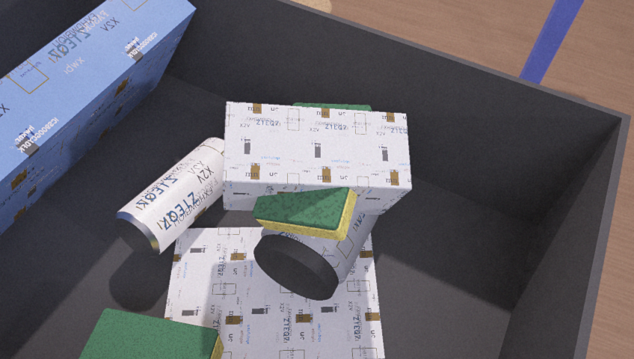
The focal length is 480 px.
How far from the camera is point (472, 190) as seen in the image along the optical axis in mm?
511

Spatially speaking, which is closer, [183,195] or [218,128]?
[183,195]

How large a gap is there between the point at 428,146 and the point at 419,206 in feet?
0.22

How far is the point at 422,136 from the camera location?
0.49 m

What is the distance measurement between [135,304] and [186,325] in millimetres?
88

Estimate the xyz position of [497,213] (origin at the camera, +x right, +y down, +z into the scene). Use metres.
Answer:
(0.193, 0.036, 0.515)

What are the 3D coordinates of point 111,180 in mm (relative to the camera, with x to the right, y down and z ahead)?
(-225, 1, 527)

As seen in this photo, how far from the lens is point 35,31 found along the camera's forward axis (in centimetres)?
55.3

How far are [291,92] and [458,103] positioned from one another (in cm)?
18.7

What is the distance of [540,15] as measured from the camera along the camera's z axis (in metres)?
2.19

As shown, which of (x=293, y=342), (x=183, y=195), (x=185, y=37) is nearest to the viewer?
(x=293, y=342)

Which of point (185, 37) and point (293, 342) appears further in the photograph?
point (185, 37)

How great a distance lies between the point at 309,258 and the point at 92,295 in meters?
0.22

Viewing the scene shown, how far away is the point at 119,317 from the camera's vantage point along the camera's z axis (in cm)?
39.1

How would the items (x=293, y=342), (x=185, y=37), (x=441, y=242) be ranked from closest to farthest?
1. (x=293, y=342)
2. (x=441, y=242)
3. (x=185, y=37)

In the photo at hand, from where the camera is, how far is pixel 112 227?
0.49m

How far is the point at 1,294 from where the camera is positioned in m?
0.45

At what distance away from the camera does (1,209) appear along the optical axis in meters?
0.41

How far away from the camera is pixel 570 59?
2.01 meters

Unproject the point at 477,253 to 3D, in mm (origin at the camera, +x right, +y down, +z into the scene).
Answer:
(162, 75, 486)

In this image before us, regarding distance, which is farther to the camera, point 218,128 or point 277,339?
point 218,128

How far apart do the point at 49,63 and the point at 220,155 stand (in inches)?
6.59

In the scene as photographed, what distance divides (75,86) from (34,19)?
0.730 feet
